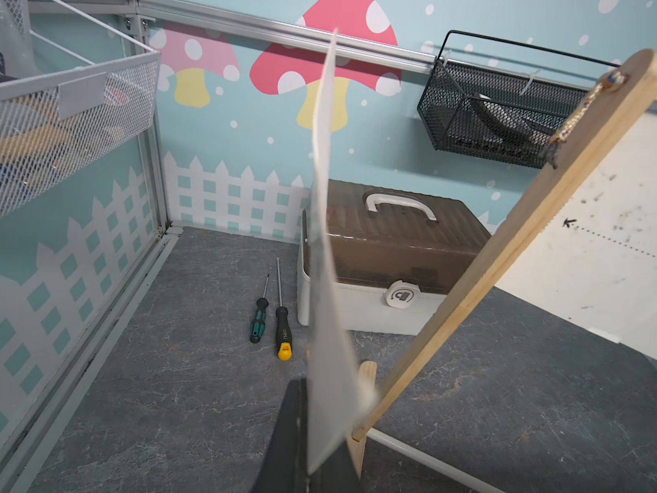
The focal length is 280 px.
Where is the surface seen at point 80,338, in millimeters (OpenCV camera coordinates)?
(-437, 151, 465)

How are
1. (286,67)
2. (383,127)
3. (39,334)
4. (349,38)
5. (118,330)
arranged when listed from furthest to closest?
(383,127) → (286,67) → (349,38) → (118,330) → (39,334)

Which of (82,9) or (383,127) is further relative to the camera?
(383,127)

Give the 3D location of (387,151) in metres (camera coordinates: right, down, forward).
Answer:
(0.131, -0.201, 0.641)

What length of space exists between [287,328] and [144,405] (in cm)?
23.3

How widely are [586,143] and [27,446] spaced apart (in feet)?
2.06

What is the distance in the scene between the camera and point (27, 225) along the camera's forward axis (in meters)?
0.33

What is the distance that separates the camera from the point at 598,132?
165mm

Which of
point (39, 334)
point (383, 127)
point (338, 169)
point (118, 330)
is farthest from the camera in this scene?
point (338, 169)

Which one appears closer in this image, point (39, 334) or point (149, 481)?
point (149, 481)

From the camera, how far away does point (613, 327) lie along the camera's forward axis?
9.52 inches

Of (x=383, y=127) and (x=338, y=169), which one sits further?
(x=338, y=169)

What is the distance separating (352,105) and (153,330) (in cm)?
54.9

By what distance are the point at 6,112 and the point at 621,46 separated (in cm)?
87.0

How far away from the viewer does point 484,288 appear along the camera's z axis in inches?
9.24

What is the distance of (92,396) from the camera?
375 mm

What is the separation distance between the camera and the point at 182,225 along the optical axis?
71.1cm

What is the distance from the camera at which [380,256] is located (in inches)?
17.32

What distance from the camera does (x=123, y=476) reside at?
1.075 ft

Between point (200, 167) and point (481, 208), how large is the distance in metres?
0.70

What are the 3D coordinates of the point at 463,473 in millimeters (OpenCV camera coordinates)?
(182, 291, 413)

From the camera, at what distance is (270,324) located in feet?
1.75

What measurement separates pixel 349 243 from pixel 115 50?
496mm
